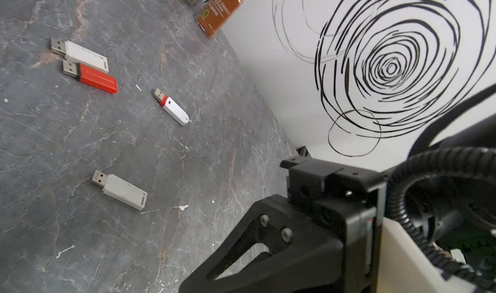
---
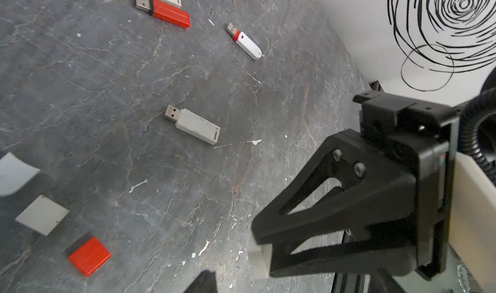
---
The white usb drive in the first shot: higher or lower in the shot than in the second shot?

Lower.

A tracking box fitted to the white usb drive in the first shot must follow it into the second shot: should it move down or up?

Up.

